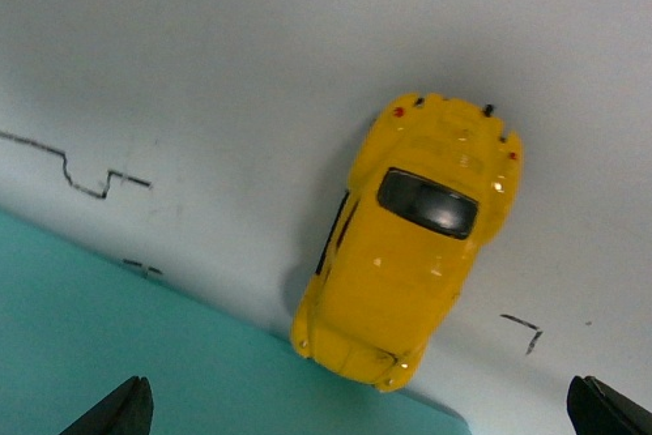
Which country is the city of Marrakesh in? Morocco
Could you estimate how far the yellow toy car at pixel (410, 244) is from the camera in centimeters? 14.1 centimetres
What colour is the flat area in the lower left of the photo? Teal
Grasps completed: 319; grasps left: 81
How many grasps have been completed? 319 grasps
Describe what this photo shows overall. A yellow toy car with a dark window lies on a pale surface marked with a few black lines. A flat teal area fills the lower left, next to one end of the car. Dark gripper tips show at the lower left and lower right edges.
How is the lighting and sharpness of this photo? The light is dim and uneven, and the picture looks a little soft.
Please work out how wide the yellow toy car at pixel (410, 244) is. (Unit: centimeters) 4.1 centimetres
